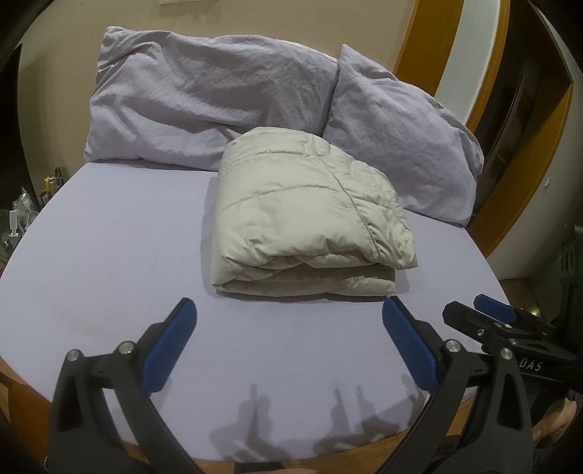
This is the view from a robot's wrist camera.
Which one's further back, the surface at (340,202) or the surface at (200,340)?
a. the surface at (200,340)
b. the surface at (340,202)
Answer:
b. the surface at (340,202)
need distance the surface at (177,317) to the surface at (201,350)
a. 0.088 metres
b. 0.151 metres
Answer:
b. 0.151 metres
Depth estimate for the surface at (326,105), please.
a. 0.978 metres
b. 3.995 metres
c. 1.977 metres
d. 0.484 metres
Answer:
d. 0.484 metres
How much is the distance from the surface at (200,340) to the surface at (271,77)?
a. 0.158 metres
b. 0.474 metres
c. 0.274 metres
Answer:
b. 0.474 metres
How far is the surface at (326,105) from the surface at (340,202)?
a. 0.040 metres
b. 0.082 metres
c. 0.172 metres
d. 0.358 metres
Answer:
d. 0.358 metres
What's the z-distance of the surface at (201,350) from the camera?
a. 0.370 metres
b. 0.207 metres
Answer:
b. 0.207 metres
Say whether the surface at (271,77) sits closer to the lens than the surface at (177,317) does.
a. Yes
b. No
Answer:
b. No
